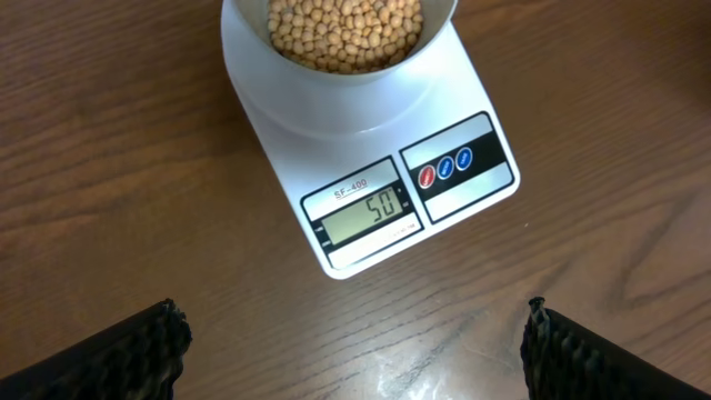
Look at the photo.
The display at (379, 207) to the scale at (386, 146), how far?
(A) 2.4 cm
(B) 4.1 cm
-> (B) 4.1 cm
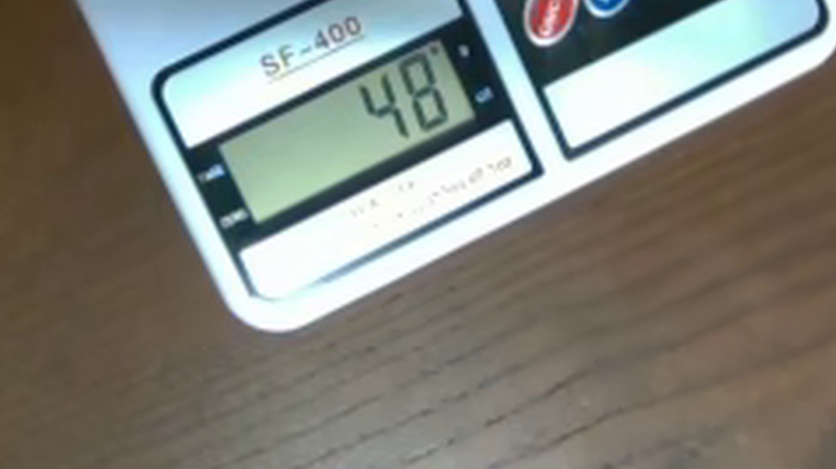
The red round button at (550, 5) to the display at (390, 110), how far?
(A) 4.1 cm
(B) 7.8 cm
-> (A) 4.1 cm
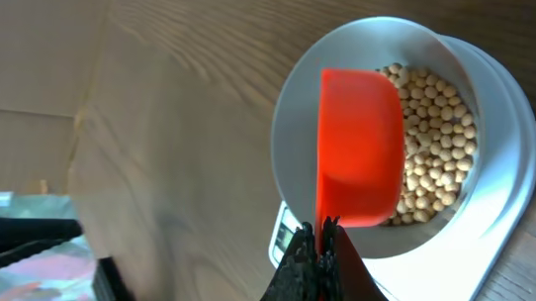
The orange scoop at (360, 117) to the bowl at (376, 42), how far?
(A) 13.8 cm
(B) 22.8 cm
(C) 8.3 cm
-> (C) 8.3 cm
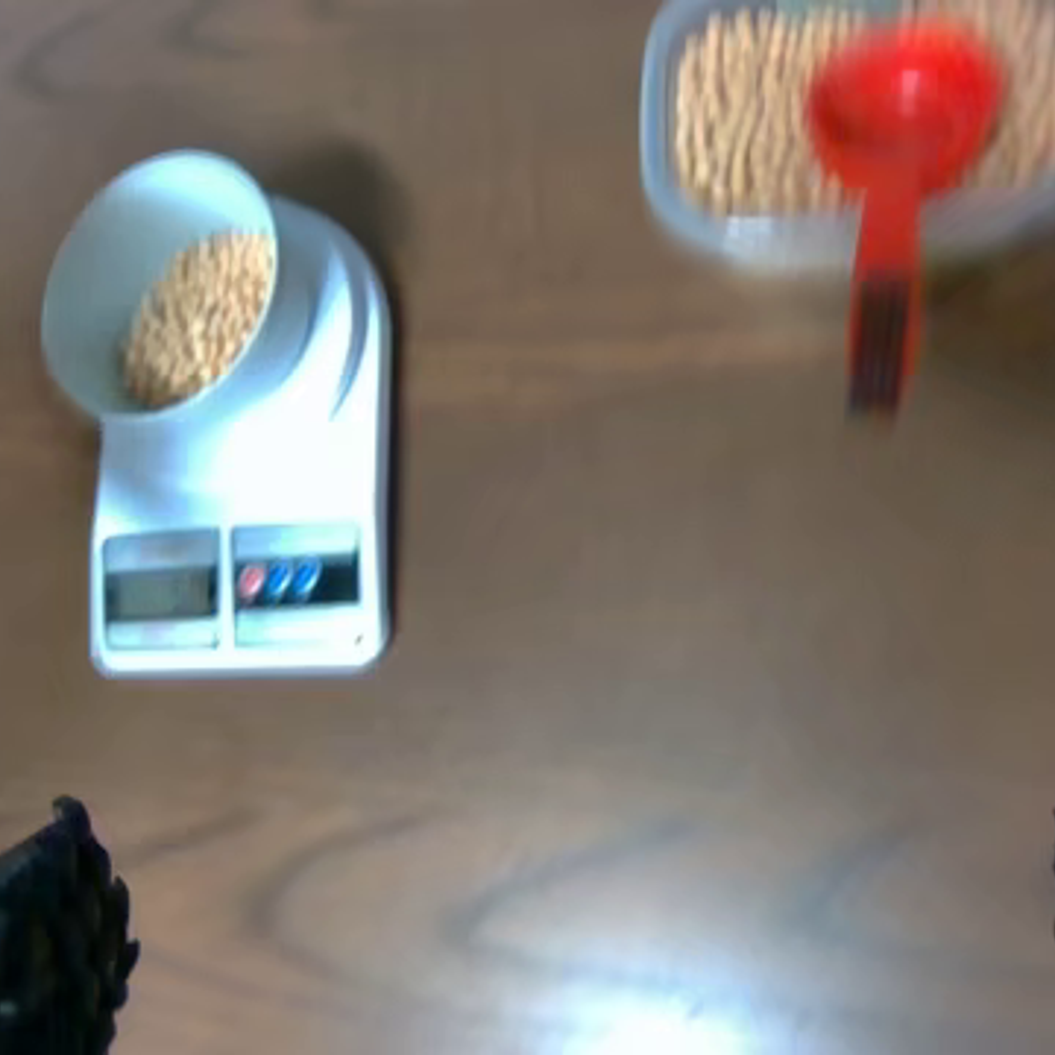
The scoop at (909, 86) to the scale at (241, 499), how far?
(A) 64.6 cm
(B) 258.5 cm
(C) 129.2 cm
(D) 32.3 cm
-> (D) 32.3 cm
